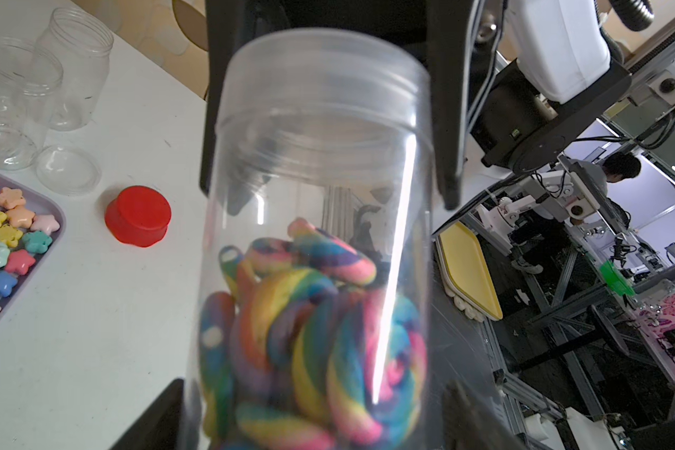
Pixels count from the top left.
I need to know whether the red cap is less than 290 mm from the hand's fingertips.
No.
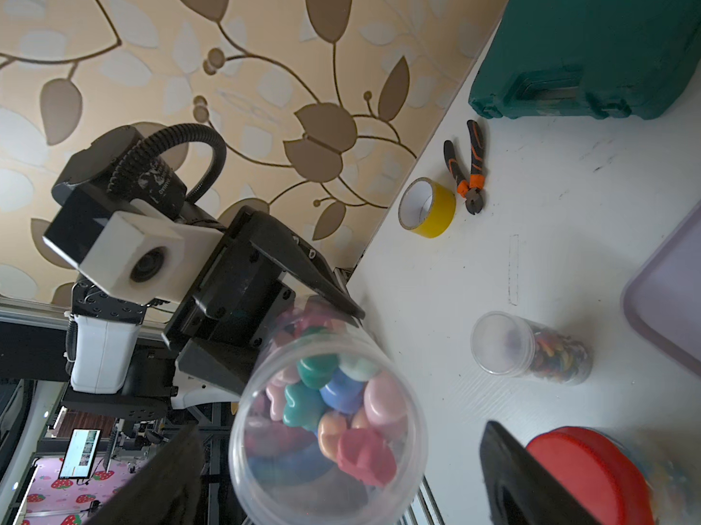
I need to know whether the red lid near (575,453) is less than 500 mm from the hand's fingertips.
Yes.
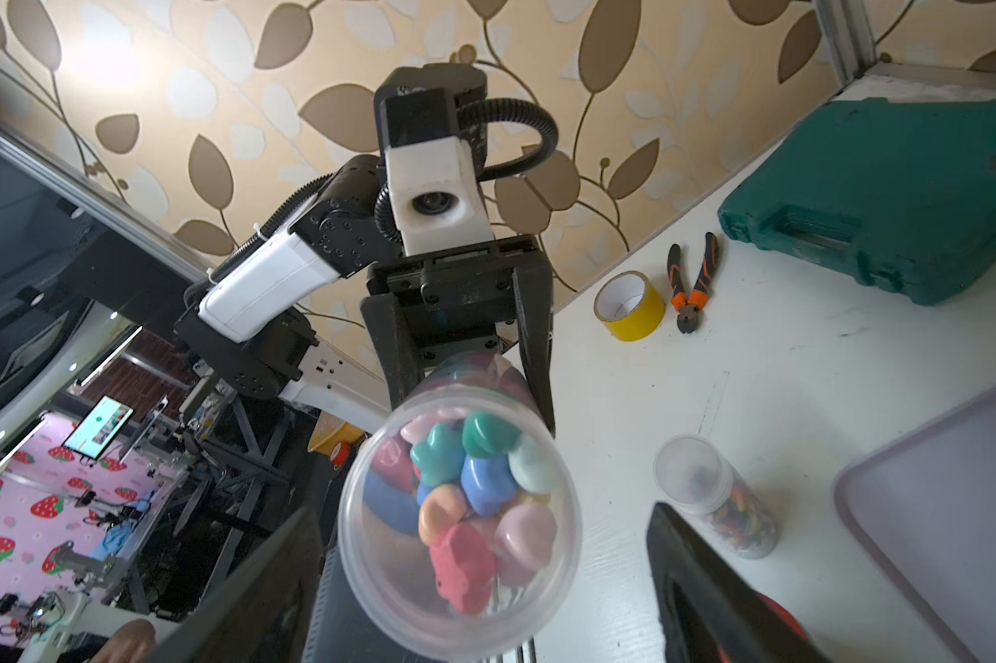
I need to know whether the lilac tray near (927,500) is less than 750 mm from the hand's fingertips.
Yes.
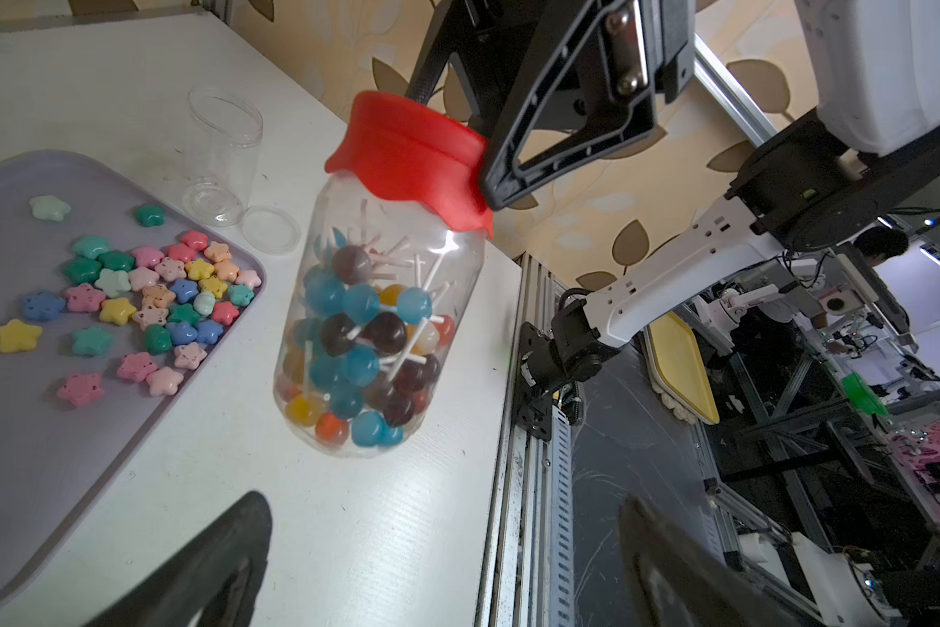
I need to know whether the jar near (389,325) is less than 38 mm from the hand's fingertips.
No.
